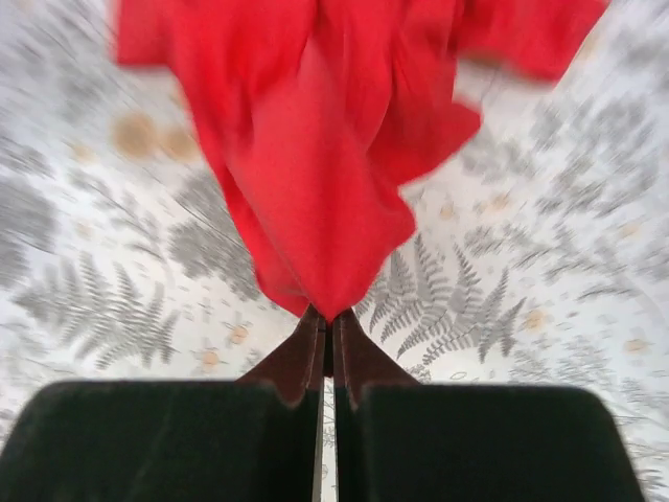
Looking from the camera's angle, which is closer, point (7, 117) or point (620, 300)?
point (620, 300)

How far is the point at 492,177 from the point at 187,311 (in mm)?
272

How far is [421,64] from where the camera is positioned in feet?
0.898

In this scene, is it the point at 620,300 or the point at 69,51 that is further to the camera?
the point at 69,51

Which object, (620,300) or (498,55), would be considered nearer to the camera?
(498,55)

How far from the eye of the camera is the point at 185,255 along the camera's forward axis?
347mm

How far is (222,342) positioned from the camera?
0.351 m

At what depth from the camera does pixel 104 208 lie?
1.152ft

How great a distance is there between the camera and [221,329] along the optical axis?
35.0cm

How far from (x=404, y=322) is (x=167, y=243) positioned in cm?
20.9

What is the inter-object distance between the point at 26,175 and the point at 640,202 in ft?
1.650

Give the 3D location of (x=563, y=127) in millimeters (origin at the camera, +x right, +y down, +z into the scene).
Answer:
(172, -96, 305)

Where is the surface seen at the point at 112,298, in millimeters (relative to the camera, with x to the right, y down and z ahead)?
(-195, 38, 358)

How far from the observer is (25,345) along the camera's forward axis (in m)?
0.372

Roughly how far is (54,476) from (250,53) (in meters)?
0.289

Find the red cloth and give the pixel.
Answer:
(315, 157)

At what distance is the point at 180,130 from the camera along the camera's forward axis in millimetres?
338

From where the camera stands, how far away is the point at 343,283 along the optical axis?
152 millimetres
